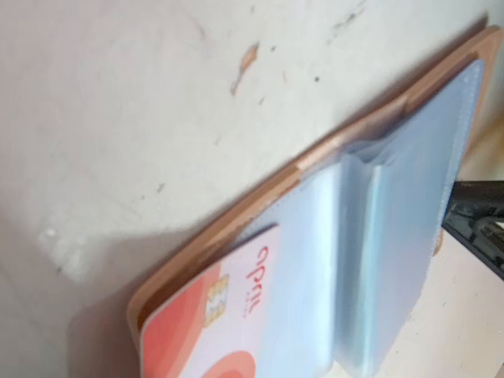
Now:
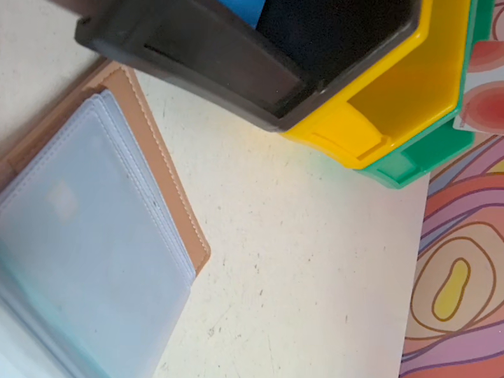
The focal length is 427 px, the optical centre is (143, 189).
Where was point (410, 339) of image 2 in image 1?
out of view
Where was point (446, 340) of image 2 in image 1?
out of view
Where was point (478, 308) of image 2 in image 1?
out of view
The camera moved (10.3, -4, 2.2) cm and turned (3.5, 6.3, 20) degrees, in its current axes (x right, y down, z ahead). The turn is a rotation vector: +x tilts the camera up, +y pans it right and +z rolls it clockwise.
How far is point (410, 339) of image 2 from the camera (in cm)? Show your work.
Same point in image 1: out of view, so can't triangulate
Depth by eye ≈ 68.9 cm
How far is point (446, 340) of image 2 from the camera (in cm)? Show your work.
Same point in image 1: out of view, so can't triangulate
Depth by eye ≈ 65.7 cm
